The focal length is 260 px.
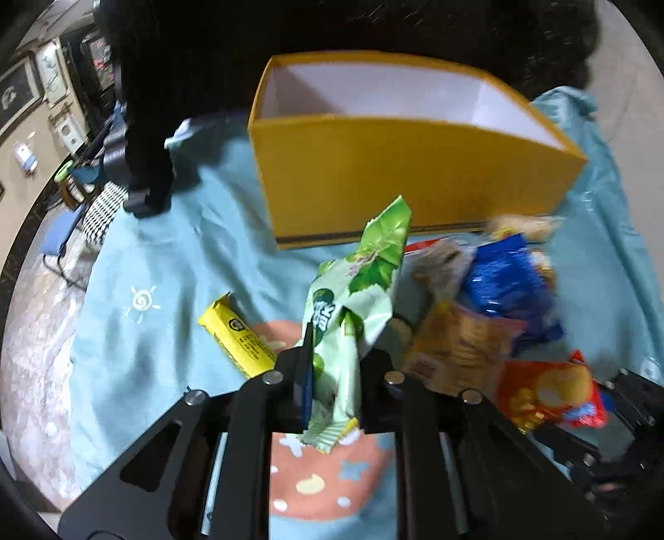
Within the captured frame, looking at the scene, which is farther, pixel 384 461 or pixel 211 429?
pixel 384 461

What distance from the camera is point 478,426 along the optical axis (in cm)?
4.9

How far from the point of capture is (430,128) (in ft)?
0.433

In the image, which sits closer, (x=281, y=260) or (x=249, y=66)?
(x=281, y=260)

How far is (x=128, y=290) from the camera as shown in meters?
0.197

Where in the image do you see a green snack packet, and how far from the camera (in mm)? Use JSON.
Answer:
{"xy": [356, 290], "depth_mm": 88}

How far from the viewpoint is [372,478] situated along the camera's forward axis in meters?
0.115

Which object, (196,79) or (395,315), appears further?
(196,79)

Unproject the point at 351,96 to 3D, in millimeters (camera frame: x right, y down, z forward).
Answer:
(28, -238, 307)

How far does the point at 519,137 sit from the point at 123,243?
408 mm

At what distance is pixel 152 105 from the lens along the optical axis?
21.5 centimetres

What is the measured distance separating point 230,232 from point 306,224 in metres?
0.081

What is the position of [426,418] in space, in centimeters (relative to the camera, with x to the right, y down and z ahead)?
(2.5, 4.0, 5.4)

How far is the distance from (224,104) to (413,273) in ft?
1.146

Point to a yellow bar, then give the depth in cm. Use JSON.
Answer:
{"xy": [236, 337], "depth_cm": 16.3}

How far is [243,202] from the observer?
0.240 meters

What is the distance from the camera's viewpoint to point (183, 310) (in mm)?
189

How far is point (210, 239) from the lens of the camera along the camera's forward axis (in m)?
0.223

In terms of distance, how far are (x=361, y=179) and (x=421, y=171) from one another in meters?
0.043

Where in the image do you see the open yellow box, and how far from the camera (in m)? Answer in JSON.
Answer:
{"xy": [415, 165], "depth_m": 0.157}
